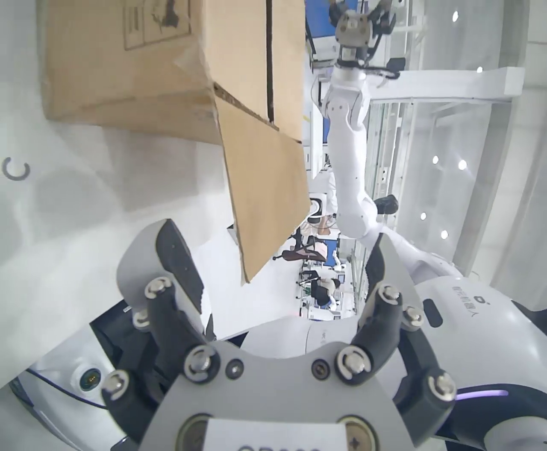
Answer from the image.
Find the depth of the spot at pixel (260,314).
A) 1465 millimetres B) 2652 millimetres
B)
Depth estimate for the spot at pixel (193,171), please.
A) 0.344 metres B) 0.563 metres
A)
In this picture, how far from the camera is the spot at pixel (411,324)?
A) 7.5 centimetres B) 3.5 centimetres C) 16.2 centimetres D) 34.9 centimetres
A)
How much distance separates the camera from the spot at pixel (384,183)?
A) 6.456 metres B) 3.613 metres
A)
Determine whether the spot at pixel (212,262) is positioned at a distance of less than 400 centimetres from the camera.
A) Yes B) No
A)
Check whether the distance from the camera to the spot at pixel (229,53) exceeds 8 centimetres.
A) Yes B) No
A)
